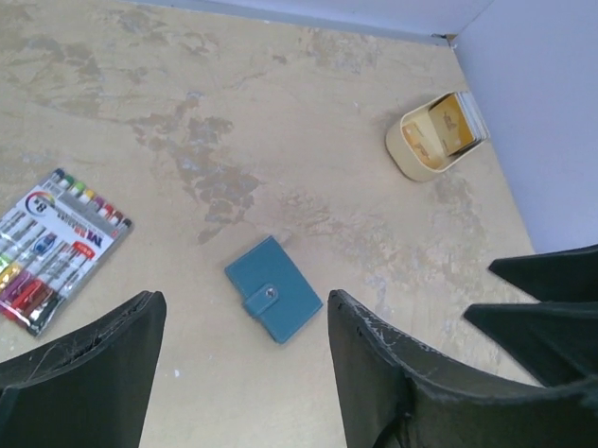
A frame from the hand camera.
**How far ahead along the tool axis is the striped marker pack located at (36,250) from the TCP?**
6.3 inches

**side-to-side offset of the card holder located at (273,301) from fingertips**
0.6 inches right

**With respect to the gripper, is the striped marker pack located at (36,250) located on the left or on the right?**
left

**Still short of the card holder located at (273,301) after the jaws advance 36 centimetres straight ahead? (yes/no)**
no

